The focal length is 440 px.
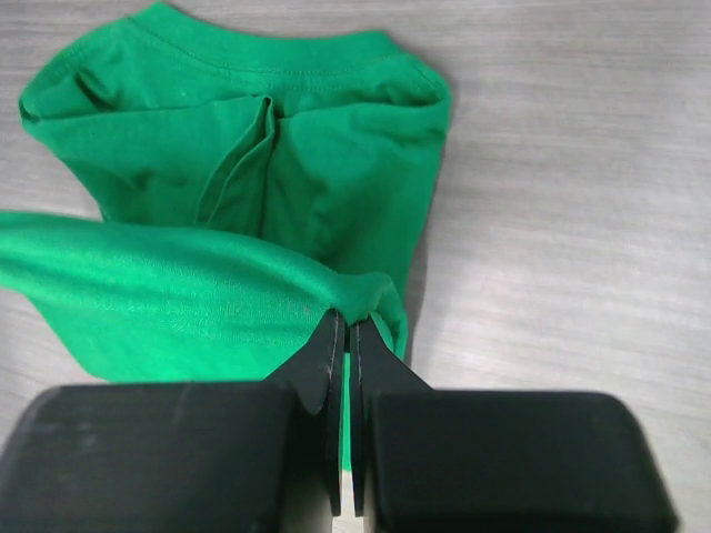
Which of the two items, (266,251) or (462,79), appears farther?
(462,79)

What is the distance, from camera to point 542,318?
0.717ft

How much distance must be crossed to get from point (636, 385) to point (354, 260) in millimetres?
154

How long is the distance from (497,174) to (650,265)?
0.080 metres

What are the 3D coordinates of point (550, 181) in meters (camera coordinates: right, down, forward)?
(0.089, -0.039, 0.200)

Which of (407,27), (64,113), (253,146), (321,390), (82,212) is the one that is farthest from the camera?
(82,212)

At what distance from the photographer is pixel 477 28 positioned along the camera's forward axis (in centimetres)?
19.2

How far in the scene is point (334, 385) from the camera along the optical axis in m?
0.081

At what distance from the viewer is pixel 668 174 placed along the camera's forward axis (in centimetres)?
18.3

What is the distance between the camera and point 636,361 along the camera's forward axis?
0.686 feet

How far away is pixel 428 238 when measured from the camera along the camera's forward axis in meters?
0.227

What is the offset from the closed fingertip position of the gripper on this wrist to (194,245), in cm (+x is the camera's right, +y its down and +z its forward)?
(-6.7, -2.7, 3.7)

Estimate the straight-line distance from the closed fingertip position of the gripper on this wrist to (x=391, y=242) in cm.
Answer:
8.7

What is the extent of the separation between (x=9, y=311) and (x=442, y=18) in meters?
0.415

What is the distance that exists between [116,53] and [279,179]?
12.6 cm

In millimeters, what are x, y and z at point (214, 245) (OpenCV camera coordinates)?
(-60, -8, 183)

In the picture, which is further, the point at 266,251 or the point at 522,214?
the point at 522,214

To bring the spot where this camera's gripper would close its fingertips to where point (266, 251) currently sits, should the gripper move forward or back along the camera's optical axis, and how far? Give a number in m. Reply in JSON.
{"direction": "forward", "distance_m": 0.023}

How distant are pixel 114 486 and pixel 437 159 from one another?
0.202 m

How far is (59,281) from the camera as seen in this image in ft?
0.677

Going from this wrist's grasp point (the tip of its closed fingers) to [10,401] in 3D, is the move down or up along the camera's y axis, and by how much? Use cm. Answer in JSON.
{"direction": "down", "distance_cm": 11.3}

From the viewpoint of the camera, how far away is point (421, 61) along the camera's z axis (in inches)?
7.97

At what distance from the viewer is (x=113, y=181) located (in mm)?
270

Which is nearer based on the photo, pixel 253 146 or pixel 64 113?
pixel 253 146

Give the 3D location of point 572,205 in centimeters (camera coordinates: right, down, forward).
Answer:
(9.9, -2.8, 19.9)

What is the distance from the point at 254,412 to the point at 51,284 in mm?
222

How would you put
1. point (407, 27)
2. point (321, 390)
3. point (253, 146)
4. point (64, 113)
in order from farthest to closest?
point (64, 113) > point (253, 146) > point (407, 27) > point (321, 390)
